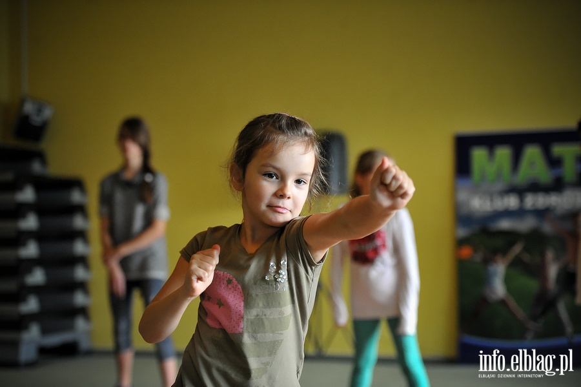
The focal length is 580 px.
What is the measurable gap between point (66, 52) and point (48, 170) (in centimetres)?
97

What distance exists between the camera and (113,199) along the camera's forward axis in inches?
110

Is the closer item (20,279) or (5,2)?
(20,279)

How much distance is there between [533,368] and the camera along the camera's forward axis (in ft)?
12.3

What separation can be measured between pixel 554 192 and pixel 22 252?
3.54m

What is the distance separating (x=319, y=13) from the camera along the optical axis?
4.30 m

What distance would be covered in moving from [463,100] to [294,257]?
10.9 ft

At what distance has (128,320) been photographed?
2.74 meters

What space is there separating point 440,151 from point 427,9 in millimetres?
1007

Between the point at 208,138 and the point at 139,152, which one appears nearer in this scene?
the point at 139,152

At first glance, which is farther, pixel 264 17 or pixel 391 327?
pixel 264 17

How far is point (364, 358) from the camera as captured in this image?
2.38 m

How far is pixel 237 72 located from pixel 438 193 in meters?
1.72

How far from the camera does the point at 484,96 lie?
4.03 metres

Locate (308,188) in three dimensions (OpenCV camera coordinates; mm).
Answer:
(37, -9, 1164)

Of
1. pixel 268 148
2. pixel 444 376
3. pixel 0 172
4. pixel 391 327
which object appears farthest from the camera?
pixel 0 172

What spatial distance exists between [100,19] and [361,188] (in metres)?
3.12

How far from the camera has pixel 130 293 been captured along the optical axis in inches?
107

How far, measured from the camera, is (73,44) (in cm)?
473

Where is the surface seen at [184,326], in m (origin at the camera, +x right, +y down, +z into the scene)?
(-0.73, 0.92, 4.05)

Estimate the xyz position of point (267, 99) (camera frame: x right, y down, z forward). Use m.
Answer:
(-0.17, -0.70, 4.33)

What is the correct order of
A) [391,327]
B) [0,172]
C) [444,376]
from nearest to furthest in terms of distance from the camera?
[391,327]
[444,376]
[0,172]

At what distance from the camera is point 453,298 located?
4.02 metres
